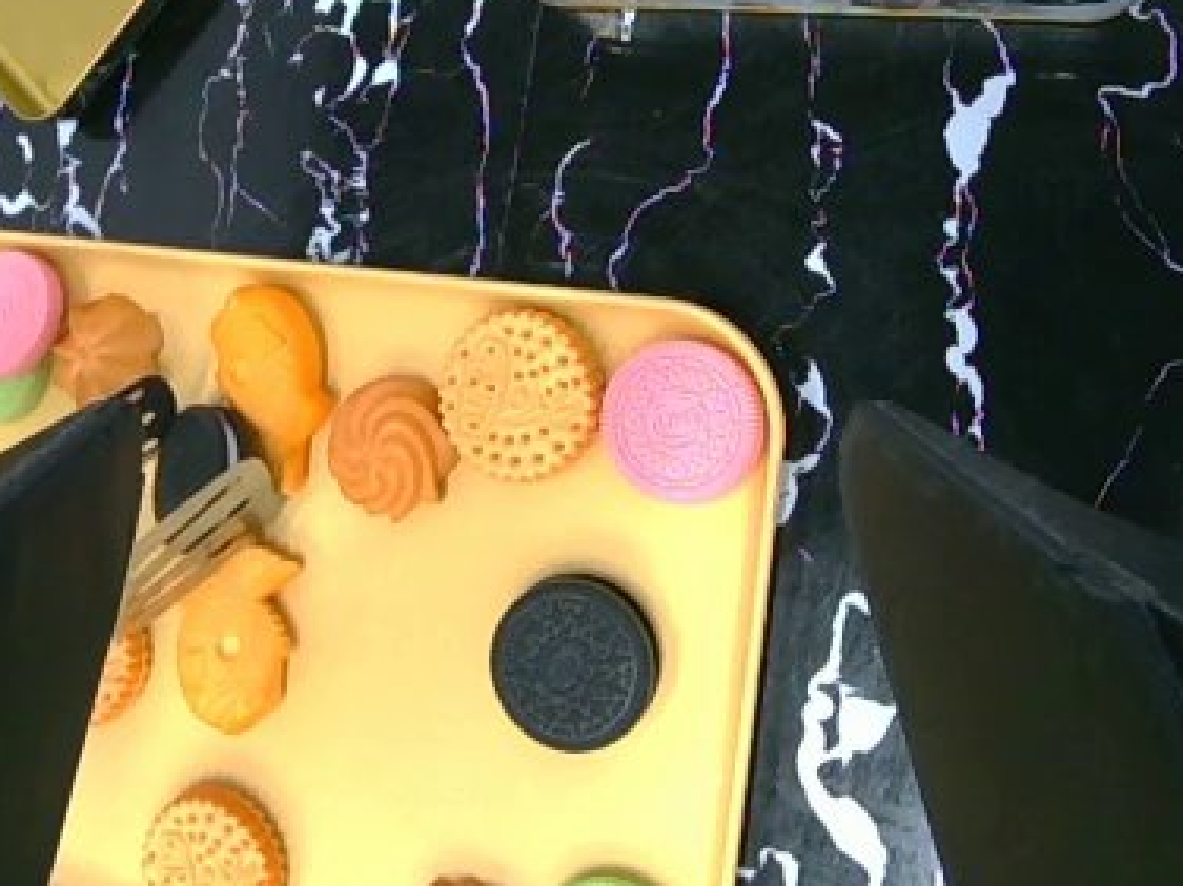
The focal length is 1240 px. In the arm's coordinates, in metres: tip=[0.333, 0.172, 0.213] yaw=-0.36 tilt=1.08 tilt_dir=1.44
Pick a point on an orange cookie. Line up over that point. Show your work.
Orange cookie: at (522, 386)
Going straight down, the gripper lands at: (783, 450)
Offset right in the picture: about -0.072 m
Offset up in the picture: about 0.019 m
Picture right, in the arm's axes = (cos(yaw), sin(yaw)) = (cos(-0.36), sin(-0.36)) = (0.936, -0.352)
Picture up, in the arm's axes = (-sin(yaw), cos(yaw)) = (0.352, 0.936)
Move = offset right * picture right + offset up * picture up = -0.072 * (0.936, -0.352) + 0.019 * (0.352, 0.936) = (-0.061, 0.043) m
New position = tip + move = (0.333, 0.172) + (-0.061, 0.043) = (0.272, 0.215) m
Distance to move = sqrt((-0.061)^2 + 0.043^2) = 0.075 m
Already lined up (within 0.02 m)? 0.075 >= 0.02, so no
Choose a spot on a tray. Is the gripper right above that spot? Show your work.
Tray: at (395, 770)
Going straight down, the gripper lands at: (783, 450)
Offset right in the picture: about -0.119 m
Offset up in the picture: about -0.092 m
Picture right, in the arm's axes = (cos(yaw), sin(yaw)) = (cos(-0.36), sin(-0.36)) = (0.936, -0.352)
Picture up, in the arm's axes = (-sin(yaw), cos(yaw)) = (0.352, 0.936)
Move = offset right * picture right + offset up * picture up = -0.119 * (0.936, -0.352) + (-0.092) * (0.352, 0.936) = (-0.144, -0.044) m
New position = tip + move = (0.333, 0.172) + (-0.144, -0.044) = (0.189, 0.128) m
Distance to move = sqrt((-0.144)^2 + (-0.044)^2) = 0.151 m
Lined up (within 0.02 m)? 0.151 >= 0.02, so no
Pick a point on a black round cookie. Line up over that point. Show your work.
Black round cookie: at (575, 644)
Going straight down, the gripper lands at: (783, 450)
Offset right in the picture: about -0.058 m
Offset up in the picture: about -0.052 m
Picture right, in the arm's axes = (cos(yaw), sin(yaw)) = (cos(-0.36), sin(-0.36)) = (0.936, -0.352)
Picture up, in the arm's axes = (-sin(yaw), cos(yaw)) = (0.352, 0.936)
Move = offset right * picture right + offset up * picture up = -0.058 * (0.936, -0.352) + (-0.052) * (0.352, 0.936) = (-0.073, -0.028) m
New position = tip + move = (0.333, 0.172) + (-0.073, -0.028) = (0.260, 0.144) m
Distance to move = sqrt((-0.073)^2 + (-0.028)^2) = 0.078 m
Already lined up (within 0.02 m)? 0.078 >= 0.02, so no
